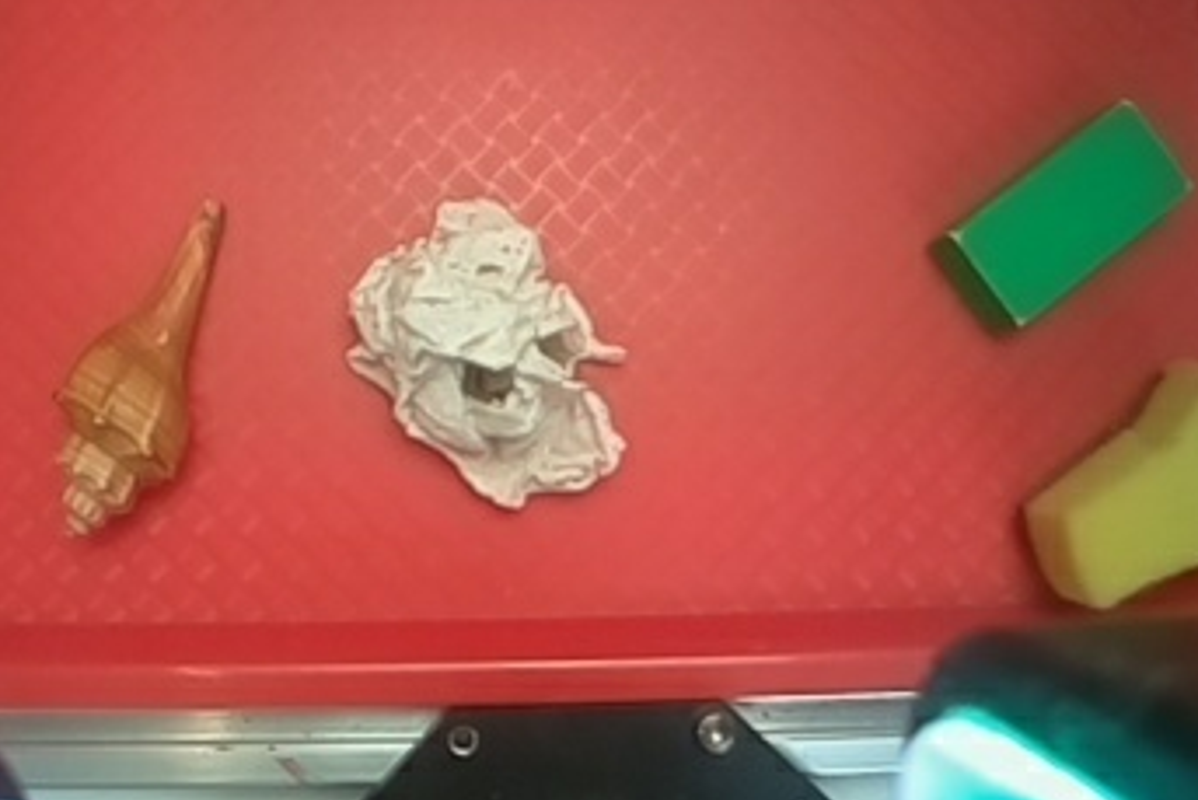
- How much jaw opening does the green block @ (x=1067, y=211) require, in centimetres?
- Approximately 3.2 centimetres.
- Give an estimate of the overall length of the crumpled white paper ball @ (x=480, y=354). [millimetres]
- About 74 millimetres.
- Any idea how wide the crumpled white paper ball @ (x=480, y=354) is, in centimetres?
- It measures about 5.2 centimetres.
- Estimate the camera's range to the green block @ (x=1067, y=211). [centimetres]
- The green block @ (x=1067, y=211) sits about 28.2 centimetres away.
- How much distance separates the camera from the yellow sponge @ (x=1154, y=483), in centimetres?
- 27.0 centimetres.
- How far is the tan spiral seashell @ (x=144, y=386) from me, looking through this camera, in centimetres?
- Maybe 27.3 centimetres.
